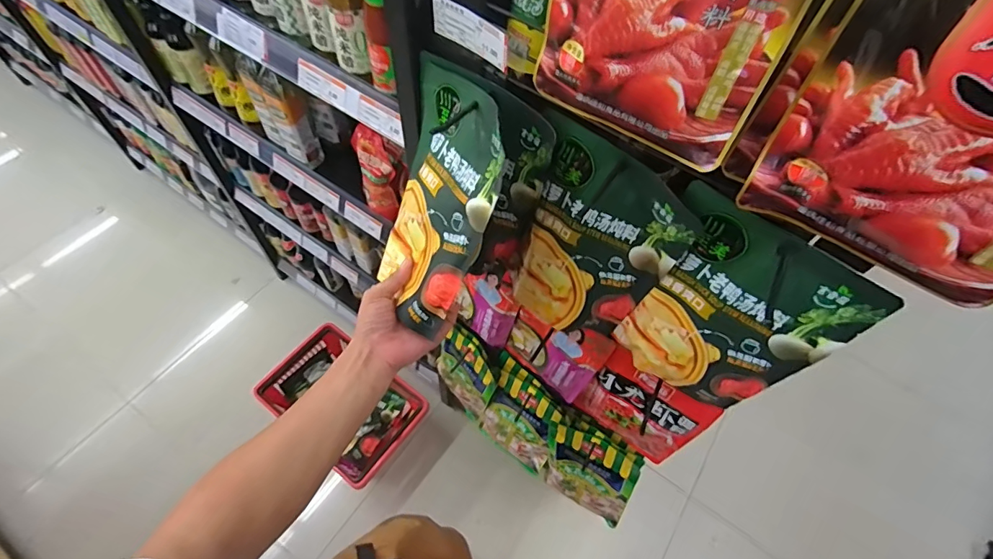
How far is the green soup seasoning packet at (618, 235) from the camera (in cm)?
51.1
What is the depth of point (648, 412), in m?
0.706
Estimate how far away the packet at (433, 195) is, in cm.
49.7
